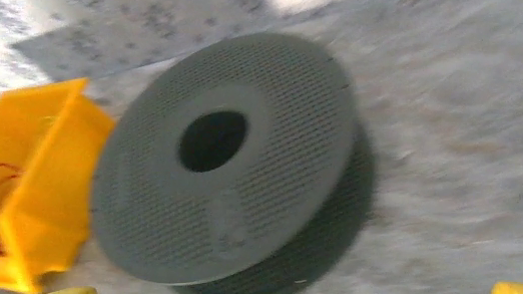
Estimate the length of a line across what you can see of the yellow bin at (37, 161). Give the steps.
Physical size ≈ 18.3 cm
Opposite edges: (5, 288), (53, 83)
Size in the image = √((53 − 5)² + (288 − 83)²) = 211 px
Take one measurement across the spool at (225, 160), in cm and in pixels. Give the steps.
Physical size ≈ 20.3 cm
Opposite edges: (122, 117), (364, 219)
Size in the image = √((364 − 122)² + (219 − 117)²) = 263 px
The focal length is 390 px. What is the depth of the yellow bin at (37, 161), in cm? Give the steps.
Depth = focal length × physical size ÷ size in the image = 390 × 18.3 ÷ 211 = 33.8 cm
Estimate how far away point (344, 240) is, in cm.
26.0
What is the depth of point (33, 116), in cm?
39.7
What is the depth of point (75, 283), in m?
0.327
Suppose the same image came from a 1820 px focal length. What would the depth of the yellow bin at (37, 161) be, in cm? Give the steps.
Depth = focal length × physical size ÷ size in the image = 1820 × 18.3 ÷ 211 = 157.8 cm
